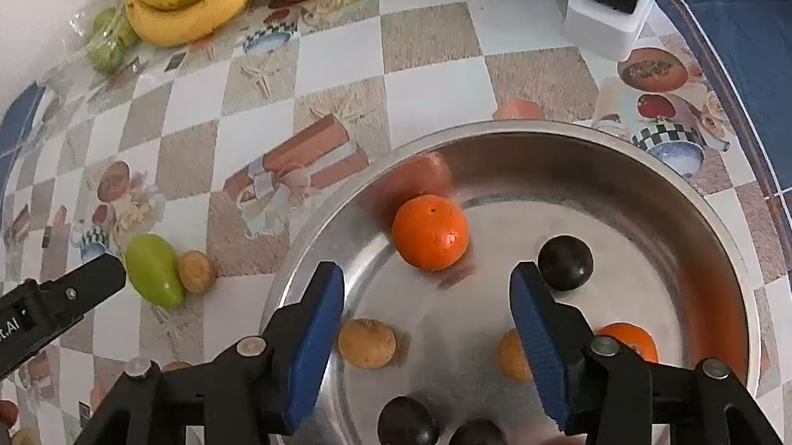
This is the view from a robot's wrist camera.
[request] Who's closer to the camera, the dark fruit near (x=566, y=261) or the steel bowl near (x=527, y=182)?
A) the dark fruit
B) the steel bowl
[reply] A)
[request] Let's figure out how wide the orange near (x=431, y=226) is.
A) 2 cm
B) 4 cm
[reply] B)
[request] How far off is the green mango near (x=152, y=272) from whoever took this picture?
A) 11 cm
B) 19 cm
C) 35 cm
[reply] B)
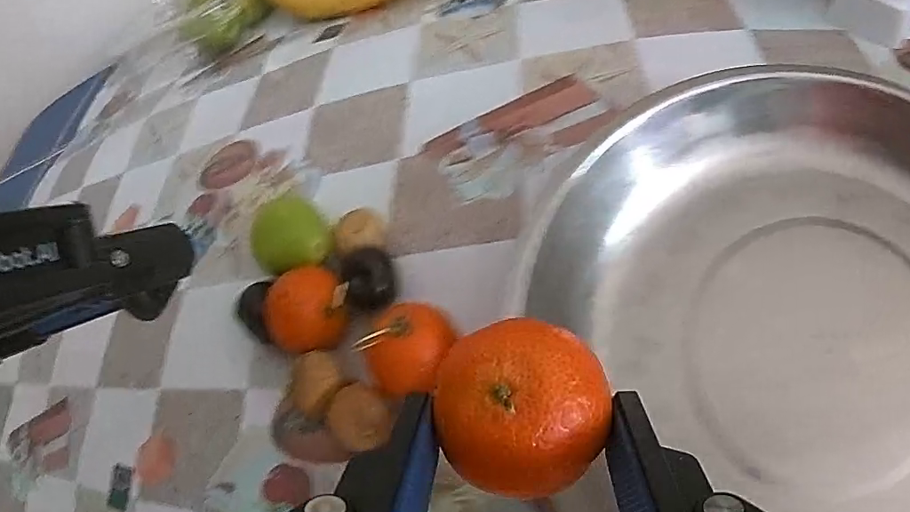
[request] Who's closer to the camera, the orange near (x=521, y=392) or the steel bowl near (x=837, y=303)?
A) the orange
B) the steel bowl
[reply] A)
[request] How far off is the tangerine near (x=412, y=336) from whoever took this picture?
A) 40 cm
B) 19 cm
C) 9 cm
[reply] B)
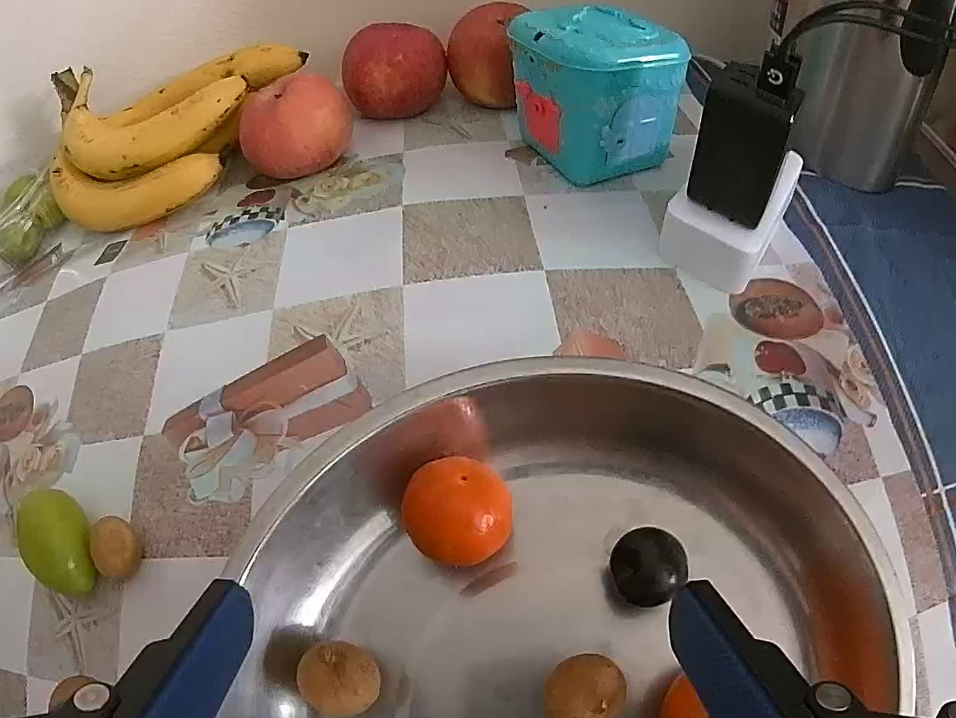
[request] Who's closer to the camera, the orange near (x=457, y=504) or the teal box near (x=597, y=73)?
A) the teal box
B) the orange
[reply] B)
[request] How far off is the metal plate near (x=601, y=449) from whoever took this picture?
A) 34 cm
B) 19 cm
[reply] B)
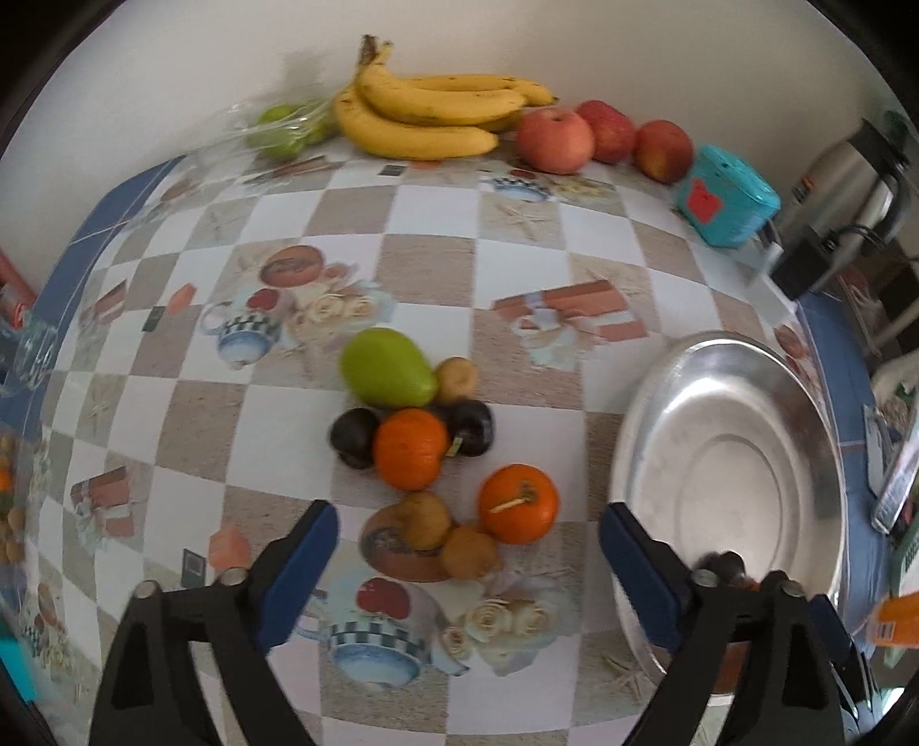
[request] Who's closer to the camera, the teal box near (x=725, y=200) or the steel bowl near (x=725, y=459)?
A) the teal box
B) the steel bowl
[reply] B)
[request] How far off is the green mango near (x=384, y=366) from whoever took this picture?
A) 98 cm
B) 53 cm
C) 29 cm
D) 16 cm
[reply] D)
